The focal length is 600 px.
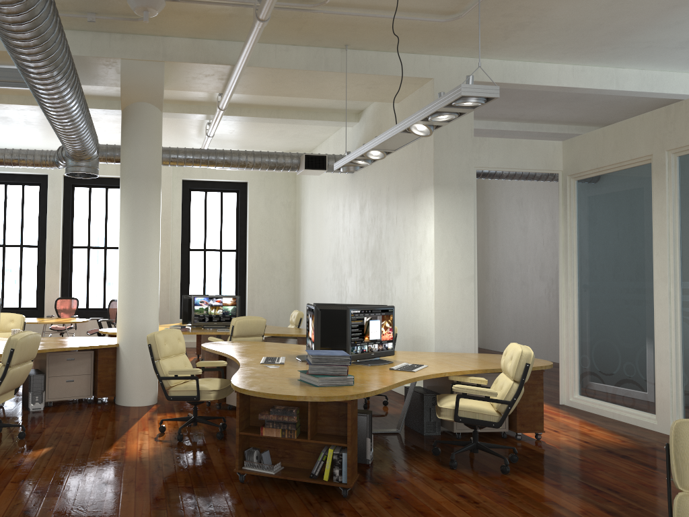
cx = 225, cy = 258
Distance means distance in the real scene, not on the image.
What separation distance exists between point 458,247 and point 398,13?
2.93 m

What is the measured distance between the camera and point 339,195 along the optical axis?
11181mm

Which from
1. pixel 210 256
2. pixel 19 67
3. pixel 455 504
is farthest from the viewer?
pixel 210 256

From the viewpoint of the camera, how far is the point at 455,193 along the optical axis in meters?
7.56

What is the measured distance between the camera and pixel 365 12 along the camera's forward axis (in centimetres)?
644

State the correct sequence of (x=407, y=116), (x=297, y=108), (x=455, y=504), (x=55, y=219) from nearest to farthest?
1. (x=455, y=504)
2. (x=407, y=116)
3. (x=297, y=108)
4. (x=55, y=219)

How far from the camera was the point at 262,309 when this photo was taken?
559 inches

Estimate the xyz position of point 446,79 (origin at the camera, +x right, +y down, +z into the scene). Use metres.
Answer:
(2.82, -2.29, 7.61)

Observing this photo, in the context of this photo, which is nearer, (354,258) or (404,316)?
(404,316)

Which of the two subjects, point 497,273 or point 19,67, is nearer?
point 19,67

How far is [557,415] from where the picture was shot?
7.00 m

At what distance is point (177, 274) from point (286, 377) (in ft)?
30.4

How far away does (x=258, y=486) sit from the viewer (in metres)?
4.41

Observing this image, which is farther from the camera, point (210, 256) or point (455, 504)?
point (210, 256)

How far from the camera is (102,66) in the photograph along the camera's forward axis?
732 centimetres

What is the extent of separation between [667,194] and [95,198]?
16.9 meters

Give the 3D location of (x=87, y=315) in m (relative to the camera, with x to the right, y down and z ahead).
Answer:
(-3.18, 1.32, 13.82)

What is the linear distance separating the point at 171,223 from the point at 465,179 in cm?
771

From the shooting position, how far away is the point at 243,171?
14.3 metres

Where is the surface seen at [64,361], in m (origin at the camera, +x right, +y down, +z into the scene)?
(-1.94, 1.23, 7.17)

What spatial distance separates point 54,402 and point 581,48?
7.80 meters

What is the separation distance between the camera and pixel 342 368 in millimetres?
4474

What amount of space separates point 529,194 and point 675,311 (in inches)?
291
